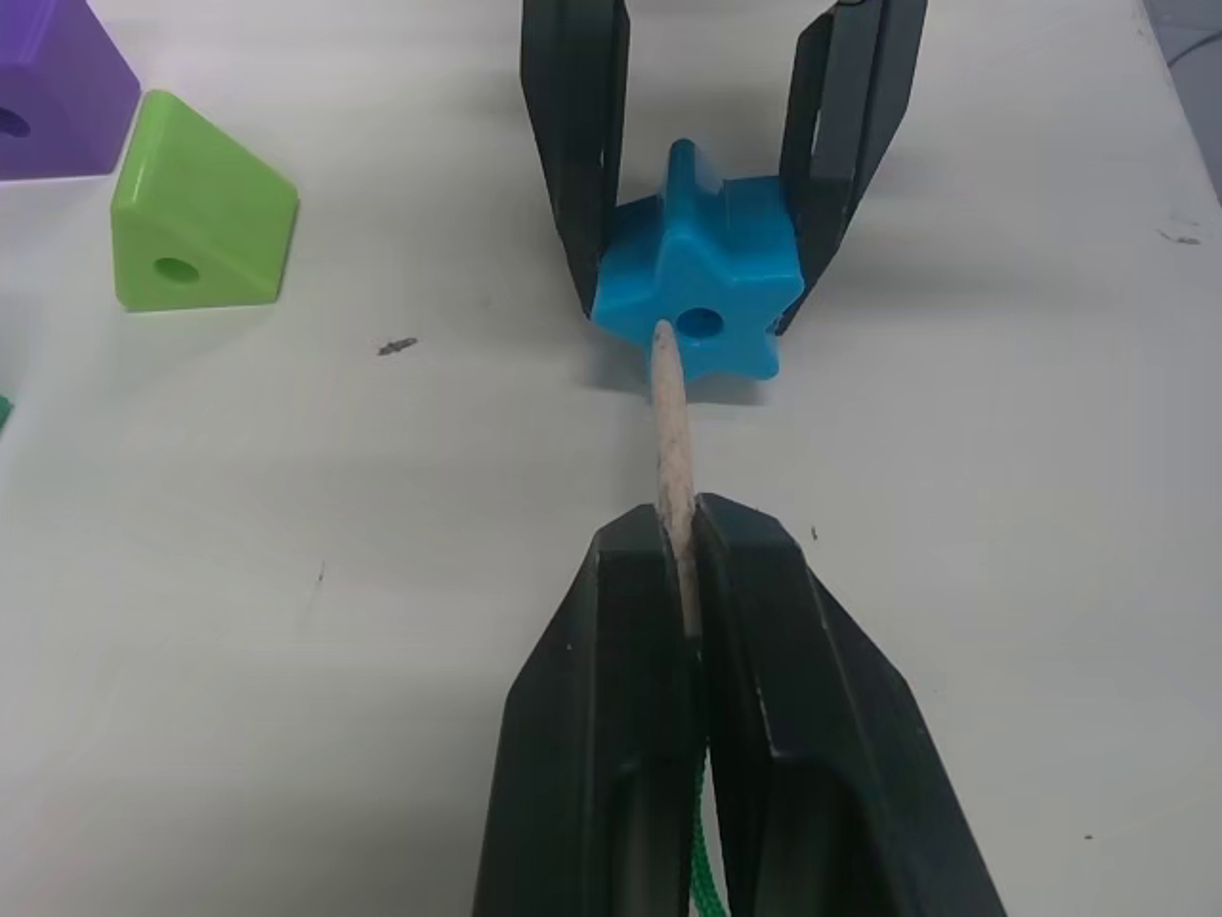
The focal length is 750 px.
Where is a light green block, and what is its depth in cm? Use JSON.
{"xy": [201, 211], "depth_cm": 13.3}
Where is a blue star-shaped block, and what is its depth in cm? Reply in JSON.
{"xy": [701, 256], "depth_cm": 10.5}
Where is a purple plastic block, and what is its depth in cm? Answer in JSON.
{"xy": [69, 90], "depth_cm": 15.3}
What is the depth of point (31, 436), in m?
0.14
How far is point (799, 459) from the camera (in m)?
0.12
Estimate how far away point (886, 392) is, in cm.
12.7
